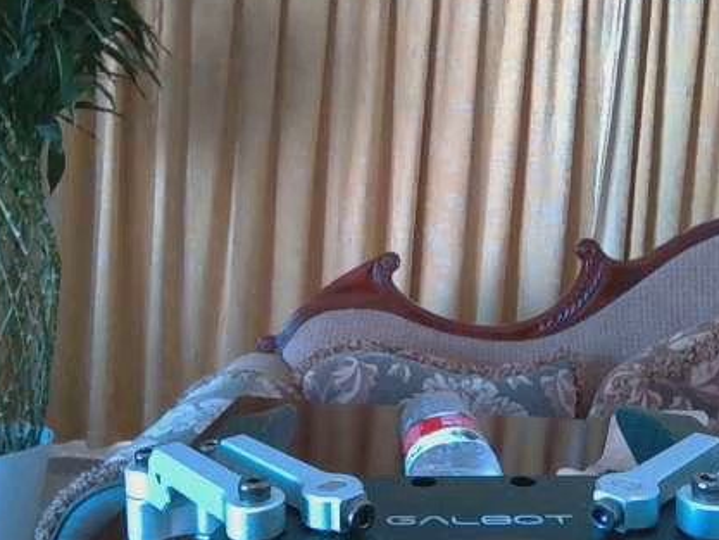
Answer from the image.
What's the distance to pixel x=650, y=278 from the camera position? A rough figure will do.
184 centimeters.
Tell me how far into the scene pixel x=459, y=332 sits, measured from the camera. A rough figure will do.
186 centimeters.
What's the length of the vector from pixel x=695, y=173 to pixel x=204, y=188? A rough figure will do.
178 centimeters.
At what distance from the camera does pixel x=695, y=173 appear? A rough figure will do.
236 centimeters.
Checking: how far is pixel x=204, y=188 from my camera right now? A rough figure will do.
248 centimeters.
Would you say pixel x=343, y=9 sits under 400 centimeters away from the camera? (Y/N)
Y.
